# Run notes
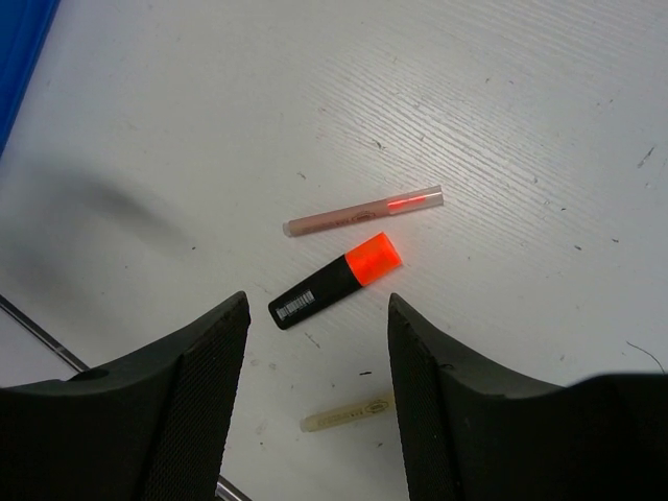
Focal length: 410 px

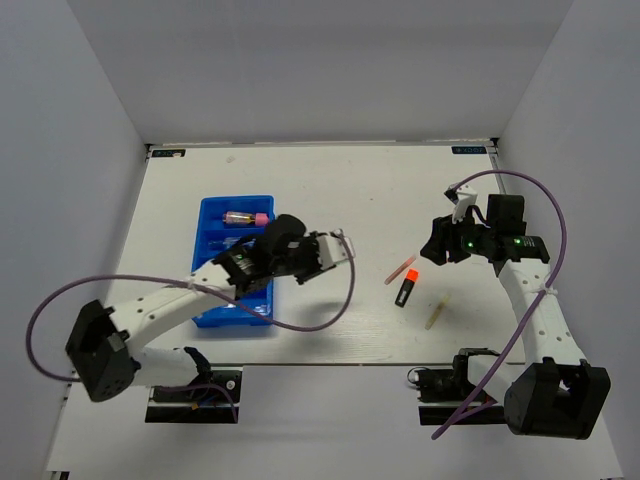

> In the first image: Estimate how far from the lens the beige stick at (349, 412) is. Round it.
~30 centimetres
